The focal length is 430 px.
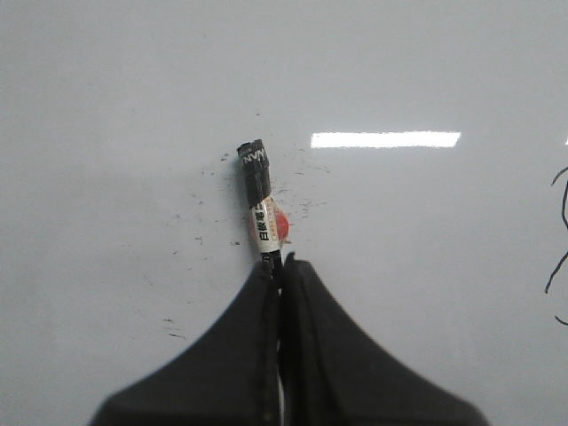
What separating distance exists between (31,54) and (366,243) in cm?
29.1

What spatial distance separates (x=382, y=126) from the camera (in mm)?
330

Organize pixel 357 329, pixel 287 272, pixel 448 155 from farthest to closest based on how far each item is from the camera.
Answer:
pixel 448 155 > pixel 287 272 > pixel 357 329

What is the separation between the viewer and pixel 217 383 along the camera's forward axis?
63 millimetres

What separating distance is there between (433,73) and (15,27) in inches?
12.37

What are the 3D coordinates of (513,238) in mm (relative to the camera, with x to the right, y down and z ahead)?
(174, 34, 334)

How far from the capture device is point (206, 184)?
33.3 cm

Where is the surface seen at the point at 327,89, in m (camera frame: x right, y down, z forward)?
(0.032, -0.079, 0.329)

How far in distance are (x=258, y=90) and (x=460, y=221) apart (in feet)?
0.599

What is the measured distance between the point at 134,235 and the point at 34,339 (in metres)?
0.114

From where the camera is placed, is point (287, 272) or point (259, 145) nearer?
point (287, 272)

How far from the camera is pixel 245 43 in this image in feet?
1.073

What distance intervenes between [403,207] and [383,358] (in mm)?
270

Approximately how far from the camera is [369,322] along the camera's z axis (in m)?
0.340

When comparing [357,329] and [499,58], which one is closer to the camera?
[357,329]

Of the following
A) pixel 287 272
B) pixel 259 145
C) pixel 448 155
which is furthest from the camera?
pixel 448 155

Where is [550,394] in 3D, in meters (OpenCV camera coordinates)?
(0.209, 0.158, 0.344)

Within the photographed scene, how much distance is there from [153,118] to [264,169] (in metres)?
0.097

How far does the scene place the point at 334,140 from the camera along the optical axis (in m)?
0.331

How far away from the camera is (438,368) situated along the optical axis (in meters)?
0.342

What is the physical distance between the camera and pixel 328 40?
0.326 metres

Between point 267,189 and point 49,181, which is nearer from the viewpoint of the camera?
point 267,189

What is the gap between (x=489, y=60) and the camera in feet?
1.071
